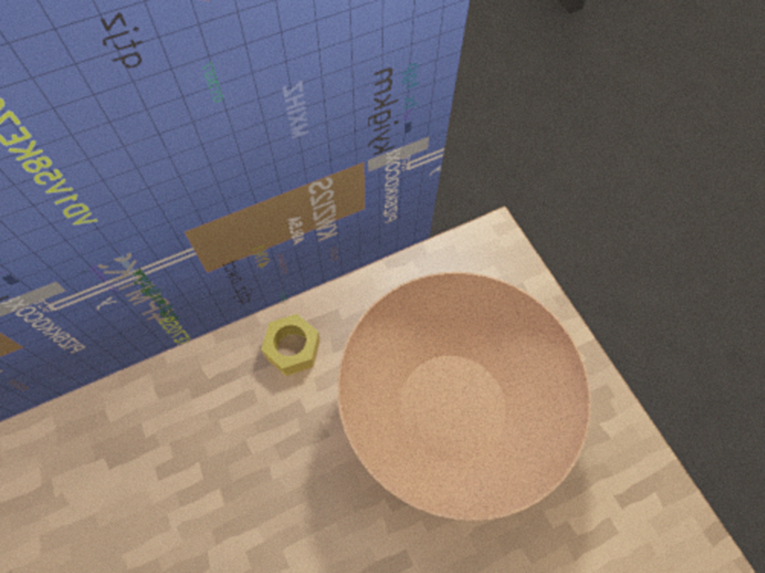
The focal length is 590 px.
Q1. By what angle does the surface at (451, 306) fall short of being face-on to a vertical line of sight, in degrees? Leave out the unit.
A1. 54

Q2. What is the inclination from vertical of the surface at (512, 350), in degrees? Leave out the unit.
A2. 43

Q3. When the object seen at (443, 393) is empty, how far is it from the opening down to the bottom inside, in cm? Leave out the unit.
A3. 5.9

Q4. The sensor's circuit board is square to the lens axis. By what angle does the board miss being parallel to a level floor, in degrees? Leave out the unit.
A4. 25

